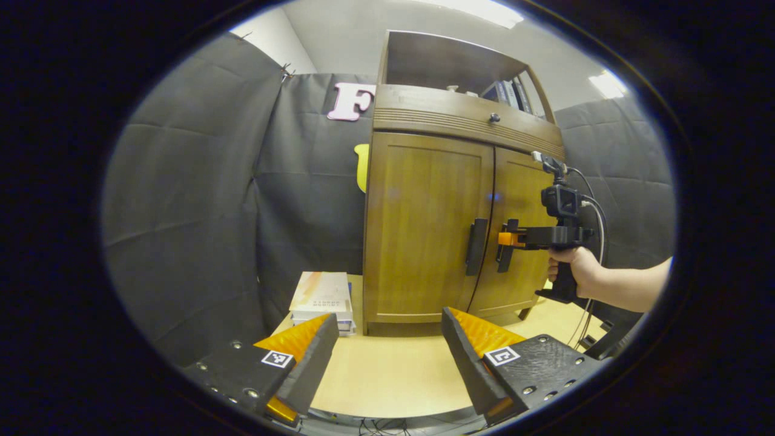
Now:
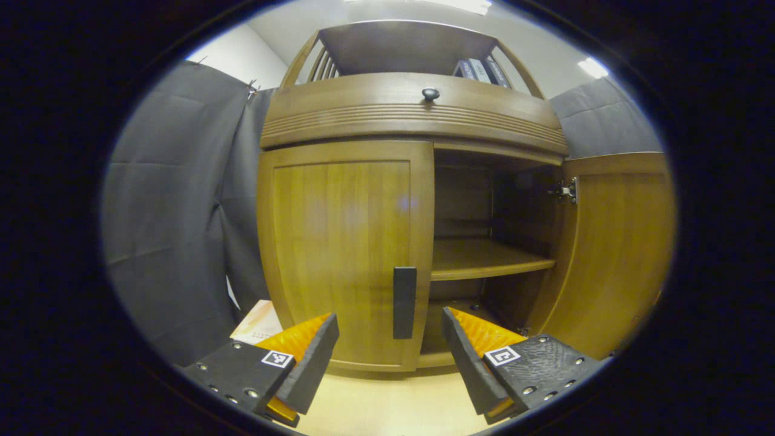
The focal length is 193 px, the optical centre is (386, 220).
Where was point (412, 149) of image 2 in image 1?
[482, 150]
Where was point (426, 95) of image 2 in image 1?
[491, 118]
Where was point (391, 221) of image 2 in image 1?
[469, 193]
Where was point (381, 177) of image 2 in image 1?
[465, 165]
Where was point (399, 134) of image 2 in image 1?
[475, 140]
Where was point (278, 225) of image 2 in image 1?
[390, 190]
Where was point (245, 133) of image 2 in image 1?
[283, 113]
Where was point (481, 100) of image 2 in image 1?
[519, 124]
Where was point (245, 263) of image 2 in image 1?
[277, 239]
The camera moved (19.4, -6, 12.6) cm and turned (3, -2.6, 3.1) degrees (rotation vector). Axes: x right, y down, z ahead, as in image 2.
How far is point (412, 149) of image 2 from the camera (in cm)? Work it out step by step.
Same point in image 1: (482, 150)
Lens distortion: too large to triangulate
Depth by eye ≈ 25.8 cm
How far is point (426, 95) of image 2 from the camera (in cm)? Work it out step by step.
Same point in image 1: (491, 118)
Lens distortion: too large to triangulate
Depth by eye ≈ 23.4 cm
